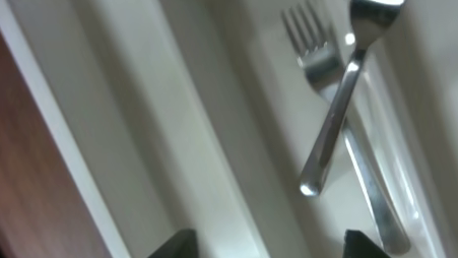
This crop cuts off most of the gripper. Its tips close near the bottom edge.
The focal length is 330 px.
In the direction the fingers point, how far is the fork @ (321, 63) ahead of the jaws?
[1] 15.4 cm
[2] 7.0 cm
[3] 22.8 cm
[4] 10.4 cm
[1] 15.4 cm
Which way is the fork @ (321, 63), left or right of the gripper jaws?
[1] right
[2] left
[1] right
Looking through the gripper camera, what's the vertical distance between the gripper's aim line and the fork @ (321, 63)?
1.5 cm up.
